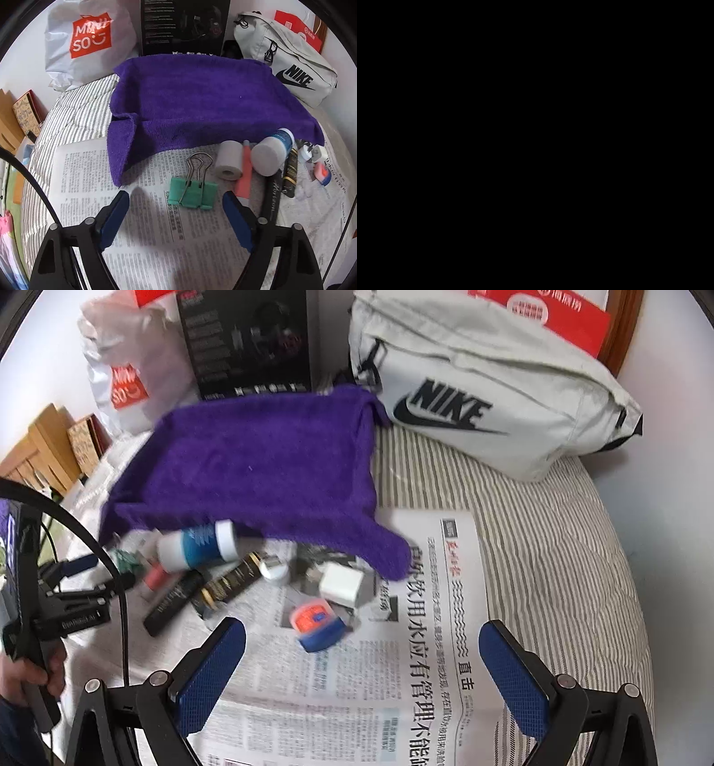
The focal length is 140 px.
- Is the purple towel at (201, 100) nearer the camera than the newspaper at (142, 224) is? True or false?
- False.
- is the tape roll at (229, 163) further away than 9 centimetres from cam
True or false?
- True.
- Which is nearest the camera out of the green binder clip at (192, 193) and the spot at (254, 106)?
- The green binder clip at (192, 193).
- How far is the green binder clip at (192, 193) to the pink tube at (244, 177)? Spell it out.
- Six centimetres.
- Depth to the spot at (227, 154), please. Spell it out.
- Twelve centimetres.
